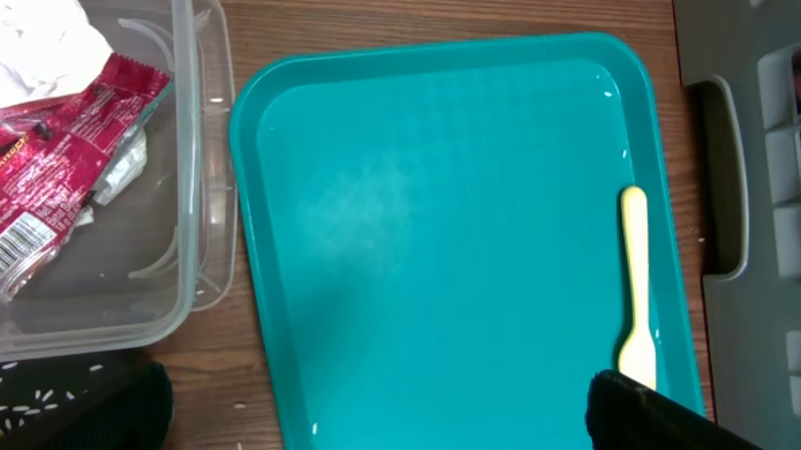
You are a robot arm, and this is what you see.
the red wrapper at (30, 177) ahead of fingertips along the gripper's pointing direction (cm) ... 12.1
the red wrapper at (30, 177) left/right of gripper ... left
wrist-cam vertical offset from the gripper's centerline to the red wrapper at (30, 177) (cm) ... up: 0.6
